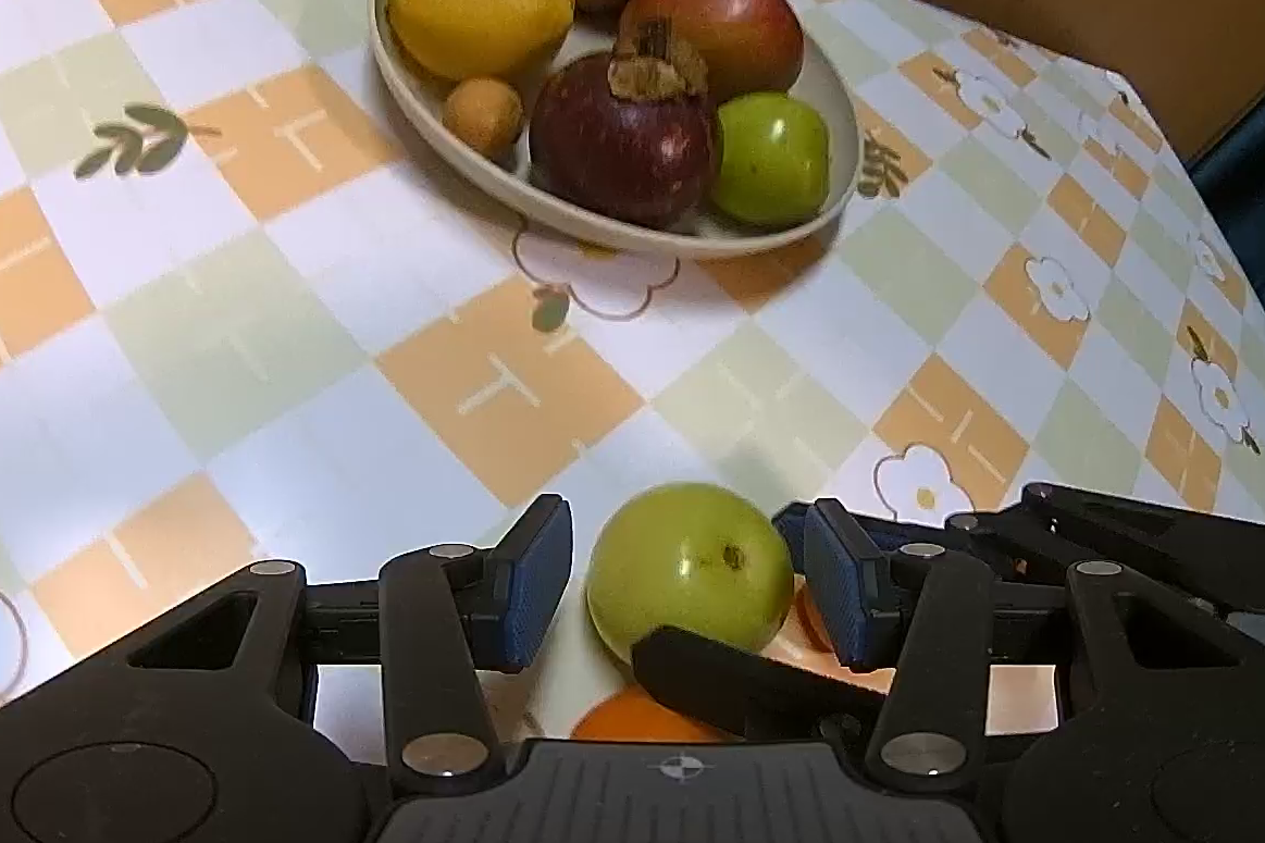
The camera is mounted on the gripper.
- How wide is the dark fruit at (623,128) from the gripper's point of view?
A) 3 centimetres
B) 5 centimetres
C) 11 centimetres
D) 23 centimetres
- B) 5 centimetres
- I want the one farther from the camera, the red apple at (732,11) or the green apple at (684,556).
A) the red apple
B) the green apple
- A) the red apple
